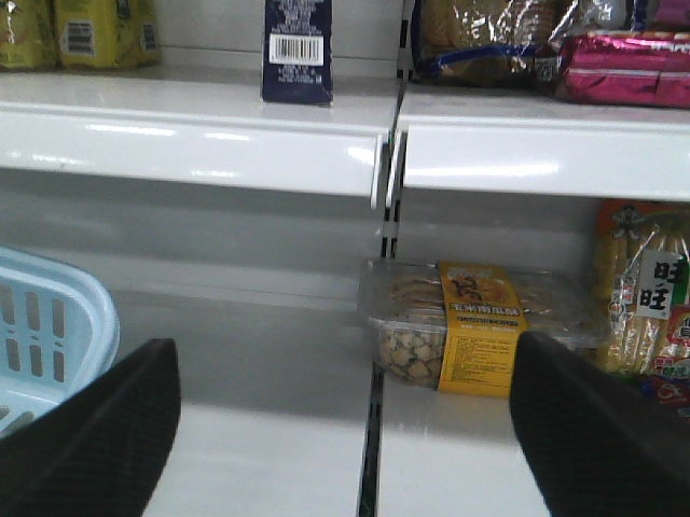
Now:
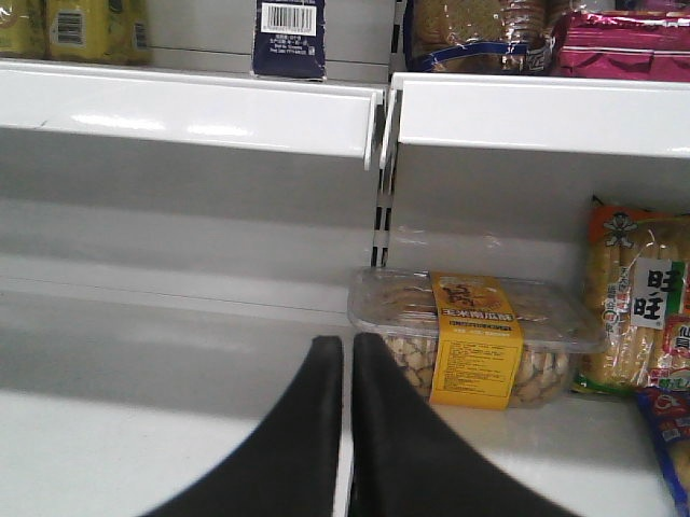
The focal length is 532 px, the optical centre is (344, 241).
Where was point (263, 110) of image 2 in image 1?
[273, 152]
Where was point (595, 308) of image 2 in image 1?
[602, 299]
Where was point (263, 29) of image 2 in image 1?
[271, 60]
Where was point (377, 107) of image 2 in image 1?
[383, 146]
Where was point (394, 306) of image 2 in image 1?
[402, 300]
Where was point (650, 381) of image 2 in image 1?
[654, 369]
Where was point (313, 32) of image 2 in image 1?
[320, 62]
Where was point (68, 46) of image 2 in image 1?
[79, 56]
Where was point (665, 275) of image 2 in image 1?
[672, 266]
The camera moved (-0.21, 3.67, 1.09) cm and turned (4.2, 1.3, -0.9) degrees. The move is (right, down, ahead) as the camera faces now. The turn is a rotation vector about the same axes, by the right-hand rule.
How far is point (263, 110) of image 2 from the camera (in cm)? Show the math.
Match in image 1: (273, 152)
Lens distortion: small
With the camera's turn undone = (273, 152) rotated by (-4.2, -1.3, 0.9) degrees = (263, 190)
Parallax in y = 190 - 110 = 80 px
Pixels from centre = 190 - 241 = -51 px
Depth = (focal length * move down - pixels from centre * move ahead) / parallax = (532 * 3.67 - (-51) * 1.09) / 80 = (1952.44 - (-55.59)) / 80 = 2008.03 / 80 = 25.1 cm
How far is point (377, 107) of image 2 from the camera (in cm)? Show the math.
Match in image 1: (383, 146)
Lens distortion: small
With the camera's turn undone = (383, 146) rotated by (-4.2, -1.3, 0.9) degrees = (372, 186)
Parallax in y = 186 - 107 = 79 px
Pixels from centre = 186 - 241 = -55 px
Depth = (focal length * move down - pixels from centre * move ahead) / parallax = (532 * 3.67 - (-55) * 1.09) / 79 = (1952.44 - (-59.95)) / 79 = 2012.39 / 79 = 25.5 cm
